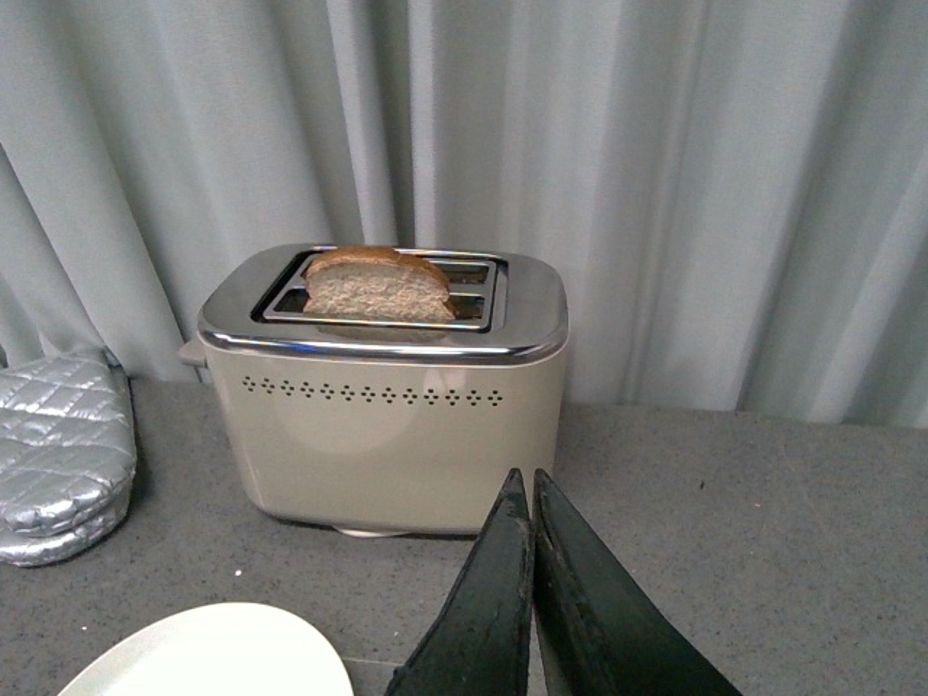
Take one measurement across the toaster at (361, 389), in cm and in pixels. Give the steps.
Actual size: about 23.0 cm
Opposite edges: (215, 384), (560, 398)
Apparent size = sqrt((560 - 215)^2 + (398 - 384)^2) = 345 px
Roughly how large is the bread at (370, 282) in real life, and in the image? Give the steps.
Actual size: about 9.1 cm
Opposite edges: (304, 279), (446, 287)
Apparent size = sqrt((446 - 304)^2 + (287 - 279)^2) = 142 px
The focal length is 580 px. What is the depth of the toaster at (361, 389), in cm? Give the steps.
Distance = focal length * actual size / apparent size = 580 * 23.0 / 345 = 38.7 cm
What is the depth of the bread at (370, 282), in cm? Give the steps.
Distance = focal length * actual size / apparent size = 580 * 9.1 / 142 = 37.2 cm
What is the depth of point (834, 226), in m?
0.508
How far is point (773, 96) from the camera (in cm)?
43.7
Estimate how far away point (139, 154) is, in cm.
53.4
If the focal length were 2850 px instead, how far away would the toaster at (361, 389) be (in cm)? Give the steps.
Distance = focal length * actual size / apparent size = 2850 * 23.0 / 345 = 190.0 cm
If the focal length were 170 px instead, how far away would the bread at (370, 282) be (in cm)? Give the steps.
Distance = focal length * actual size / apparent size = 170 * 9.1 / 142 = 10.9 cm
